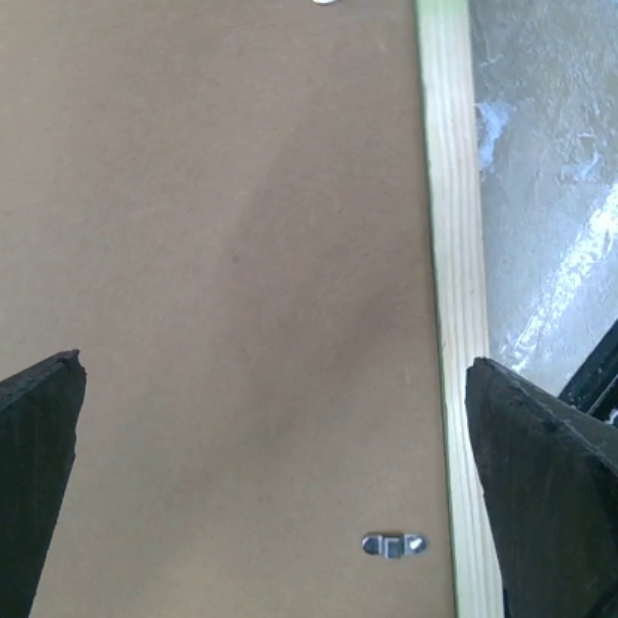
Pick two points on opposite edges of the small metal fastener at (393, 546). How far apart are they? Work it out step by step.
True size ≈ 2.5 cm
Edge pixels: (361, 546), (426, 546)
Apparent size = 426 − 361 = 65 px
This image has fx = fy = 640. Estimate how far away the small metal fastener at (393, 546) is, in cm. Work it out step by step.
Depth = focal length × true size ÷ apparent size = 640 × 2.5 ÷ 65 = 24.6 cm
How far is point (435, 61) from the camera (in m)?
0.232
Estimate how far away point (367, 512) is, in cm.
24.7
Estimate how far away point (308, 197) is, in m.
0.239
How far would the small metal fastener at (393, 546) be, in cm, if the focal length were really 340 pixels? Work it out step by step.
Depth = focal length × true size ÷ apparent size = 340 × 2.5 ÷ 65 = 13.1 cm
